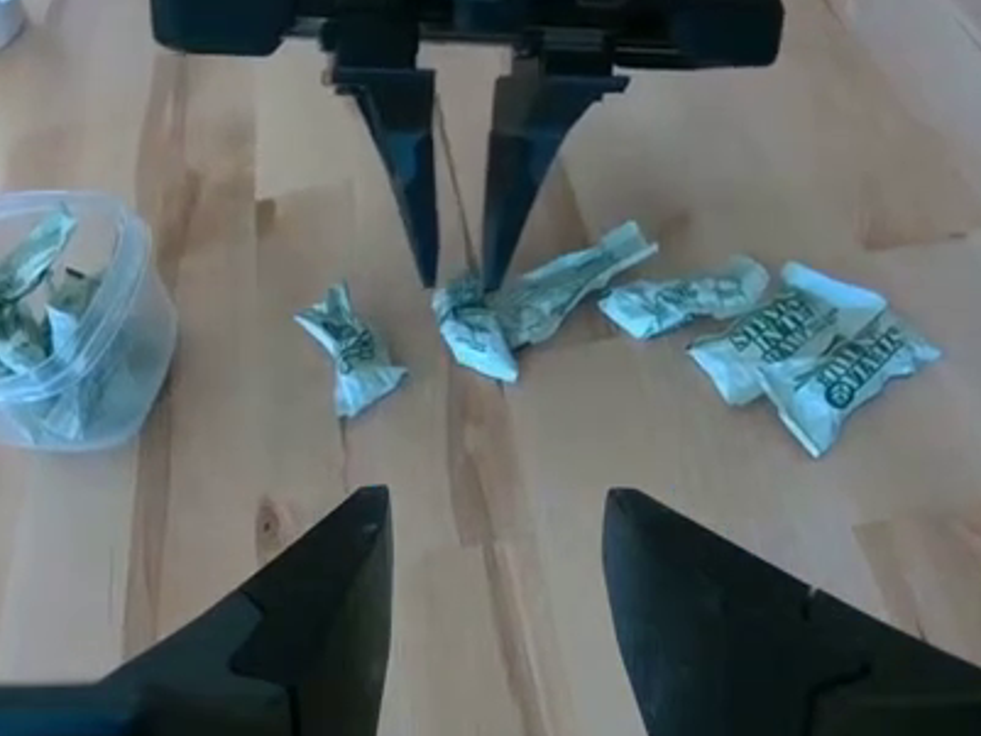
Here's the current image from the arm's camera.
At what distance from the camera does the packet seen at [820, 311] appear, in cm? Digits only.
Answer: 25.2
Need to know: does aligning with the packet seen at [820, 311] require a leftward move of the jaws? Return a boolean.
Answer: False
